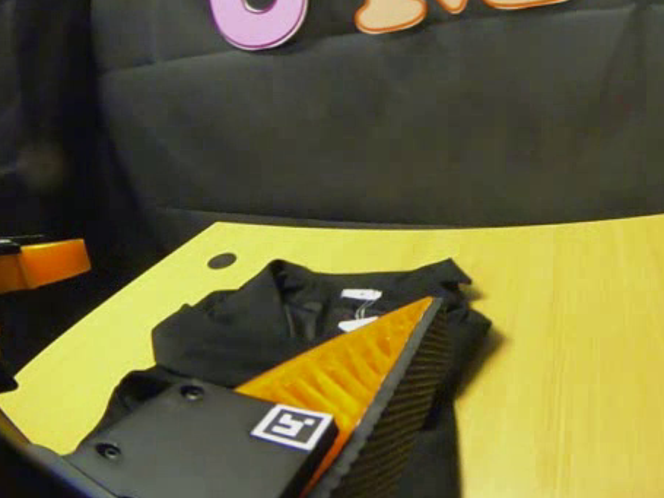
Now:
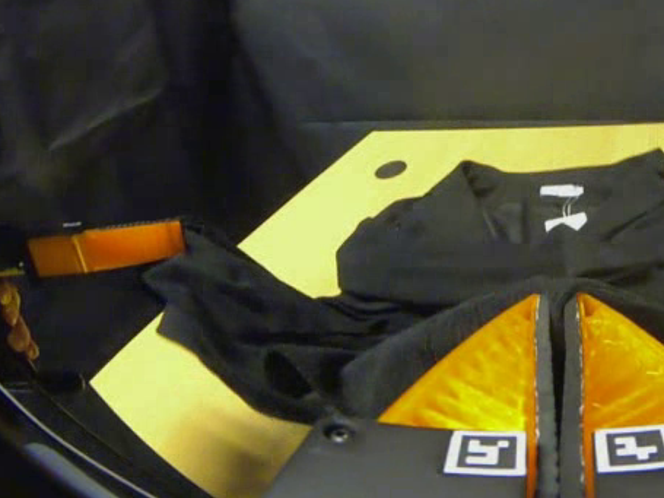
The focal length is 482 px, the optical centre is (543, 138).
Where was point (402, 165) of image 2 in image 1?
[232, 258]
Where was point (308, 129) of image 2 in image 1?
[165, 214]
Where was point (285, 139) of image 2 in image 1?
[147, 221]
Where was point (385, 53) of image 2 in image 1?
[224, 146]
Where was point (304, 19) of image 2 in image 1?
[157, 106]
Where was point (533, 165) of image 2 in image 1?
[343, 267]
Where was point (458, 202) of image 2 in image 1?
[266, 297]
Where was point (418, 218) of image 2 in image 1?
[228, 309]
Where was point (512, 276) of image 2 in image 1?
hidden
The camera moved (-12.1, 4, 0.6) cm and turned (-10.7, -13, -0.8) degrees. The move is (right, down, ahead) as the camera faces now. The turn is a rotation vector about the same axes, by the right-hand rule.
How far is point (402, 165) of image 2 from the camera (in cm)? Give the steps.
Same point in image 1: (232, 258)
Lens distortion: too large to triangulate
Estimated depth ~ 74.6 cm
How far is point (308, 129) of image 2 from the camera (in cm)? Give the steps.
Same point in image 1: (165, 214)
Lens distortion: too large to triangulate
Estimated depth ~ 105.2 cm
